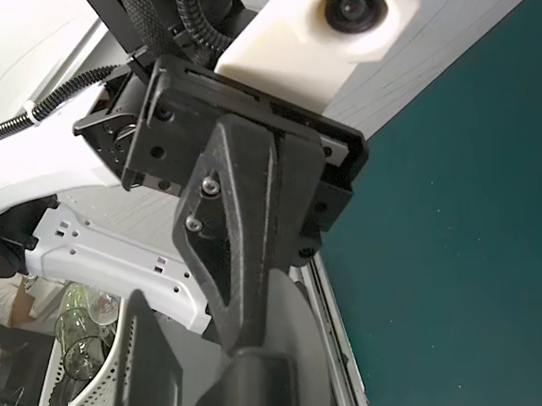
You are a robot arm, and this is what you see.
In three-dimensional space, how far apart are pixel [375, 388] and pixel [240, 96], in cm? ~38.4 centimeters
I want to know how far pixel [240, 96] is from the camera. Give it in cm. ~18.0 centimeters
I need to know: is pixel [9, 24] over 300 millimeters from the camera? yes
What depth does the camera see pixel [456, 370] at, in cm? ~43.1 centimeters
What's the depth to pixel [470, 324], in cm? ~44.7 centimeters
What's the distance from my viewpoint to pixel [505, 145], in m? ~0.537 meters
